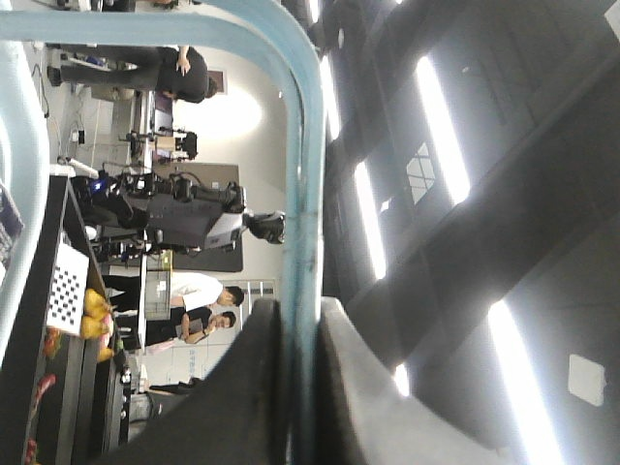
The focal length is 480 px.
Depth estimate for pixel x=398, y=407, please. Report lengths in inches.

2.9

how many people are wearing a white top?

just one

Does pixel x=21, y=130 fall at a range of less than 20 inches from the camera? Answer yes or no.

yes

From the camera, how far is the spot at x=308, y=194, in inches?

3.8

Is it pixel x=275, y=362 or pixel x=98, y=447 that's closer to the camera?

pixel x=275, y=362

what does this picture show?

a sideways view of an indoor lab-like room with robot arms, people, a dark ceiling with bright strip lights, and a pale blue curved tube up close.

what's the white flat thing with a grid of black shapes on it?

it looks like a calibration board with a black and white pattern.

